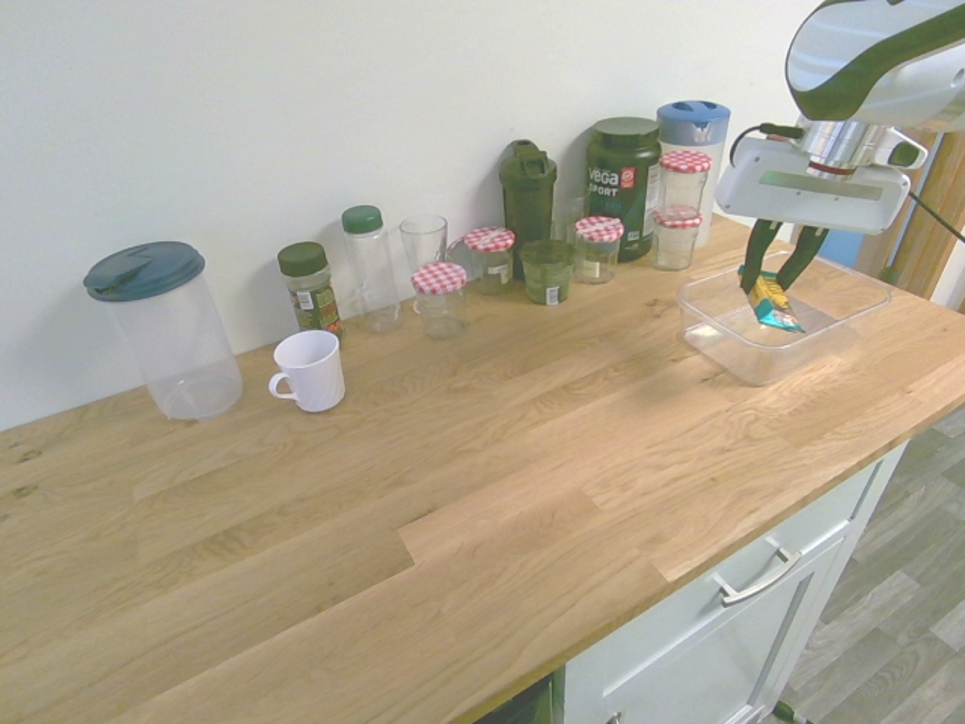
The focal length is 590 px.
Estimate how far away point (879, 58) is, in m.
0.43
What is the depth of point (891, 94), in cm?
46.4
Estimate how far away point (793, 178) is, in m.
0.63
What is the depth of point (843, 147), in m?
0.58
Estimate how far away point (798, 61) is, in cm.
48.6
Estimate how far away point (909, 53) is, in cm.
41.1
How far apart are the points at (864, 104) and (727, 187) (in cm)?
17.1
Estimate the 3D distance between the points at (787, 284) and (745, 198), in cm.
13.8
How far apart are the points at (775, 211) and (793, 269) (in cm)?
8.8
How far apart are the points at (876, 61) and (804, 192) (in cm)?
22.0
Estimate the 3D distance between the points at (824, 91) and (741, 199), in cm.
17.7
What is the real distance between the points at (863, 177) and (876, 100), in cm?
18.2
